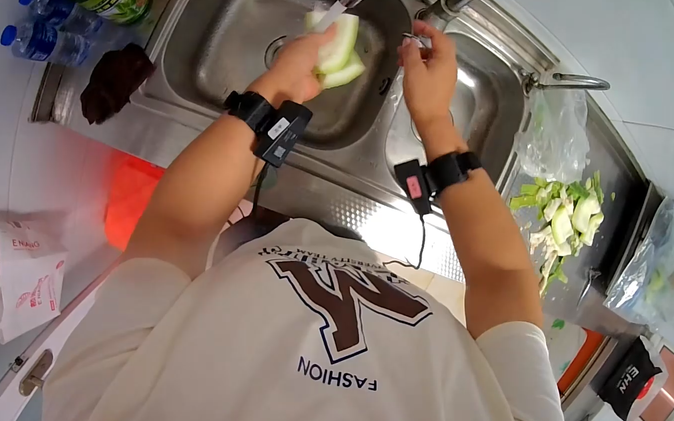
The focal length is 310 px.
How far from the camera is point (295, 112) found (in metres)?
0.307

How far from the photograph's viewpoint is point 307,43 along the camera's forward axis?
336 mm

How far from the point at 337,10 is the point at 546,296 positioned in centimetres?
79.4

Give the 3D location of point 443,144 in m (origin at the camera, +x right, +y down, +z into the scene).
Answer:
(0.123, -0.077, 0.333)

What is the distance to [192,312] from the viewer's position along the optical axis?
200 mm

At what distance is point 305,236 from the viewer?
17.59 inches

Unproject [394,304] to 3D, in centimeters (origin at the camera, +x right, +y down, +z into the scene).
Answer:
(5.3, 8.6, 26.9)

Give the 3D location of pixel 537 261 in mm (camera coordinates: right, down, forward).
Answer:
(487, 118, 621)

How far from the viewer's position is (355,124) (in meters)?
0.644

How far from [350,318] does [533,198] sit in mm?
556

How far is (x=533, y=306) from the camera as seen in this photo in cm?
26.5

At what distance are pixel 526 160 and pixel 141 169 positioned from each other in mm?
947

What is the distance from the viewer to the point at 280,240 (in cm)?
43.2

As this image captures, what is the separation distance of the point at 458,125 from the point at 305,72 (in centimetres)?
46.2

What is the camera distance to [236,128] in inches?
12.13

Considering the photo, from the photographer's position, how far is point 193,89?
57.4 cm

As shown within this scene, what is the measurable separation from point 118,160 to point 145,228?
61.3 centimetres
